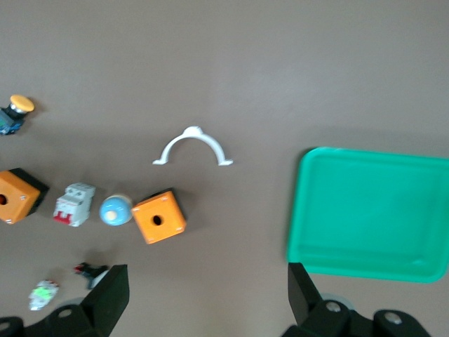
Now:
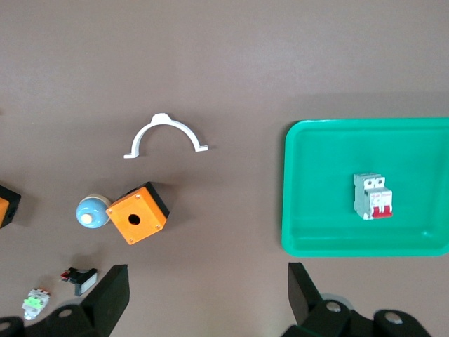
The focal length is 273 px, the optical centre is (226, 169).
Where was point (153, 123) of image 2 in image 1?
[185, 134]
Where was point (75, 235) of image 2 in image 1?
[93, 231]
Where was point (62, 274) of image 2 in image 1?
[76, 268]
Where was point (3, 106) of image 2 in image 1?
[50, 104]
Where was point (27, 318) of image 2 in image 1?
[33, 309]
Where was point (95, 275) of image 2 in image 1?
[106, 272]
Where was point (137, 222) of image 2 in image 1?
[159, 224]
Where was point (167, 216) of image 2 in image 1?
[186, 221]
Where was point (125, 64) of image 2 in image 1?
[167, 81]
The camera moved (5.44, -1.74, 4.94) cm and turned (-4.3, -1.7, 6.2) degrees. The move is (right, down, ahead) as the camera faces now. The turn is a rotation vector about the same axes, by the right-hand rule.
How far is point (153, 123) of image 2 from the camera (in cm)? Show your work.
Same point in image 1: (185, 134)
Lens distortion: small
Without the rotation = (185, 134) rotated by (4.3, 1.7, -6.2) degrees = (188, 117)
Parallax in x = 188 − 153 = 35 px
Pixels from centre = 188 − 226 = -38 px
Depth = (focal length × move right − pixels from centre × move ahead) ÷ parallax = (273 × 5.44 − (-38) × 4.94) ÷ 35 = (1485.12 − (-187.72)) ÷ 35 = 1672.84 ÷ 35 = 47.8 cm
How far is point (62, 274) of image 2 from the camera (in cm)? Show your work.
Same point in image 1: (76, 268)
Lens distortion: small
Without the rotation = (76, 268) rotated by (4.3, 1.7, -6.2) degrees = (100, 259)
Parallax in x = 100 − 62 = 38 px
Pixels from centre = 100 − 226 = -126 px
Depth = (focal length × move right − pixels from centre × move ahead) ÷ parallax = (273 × 5.44 − (-126) × 4.94) ÷ 38 = (1485.12 − (-622.44)) ÷ 38 = 2107.56 ÷ 38 = 55.5 cm
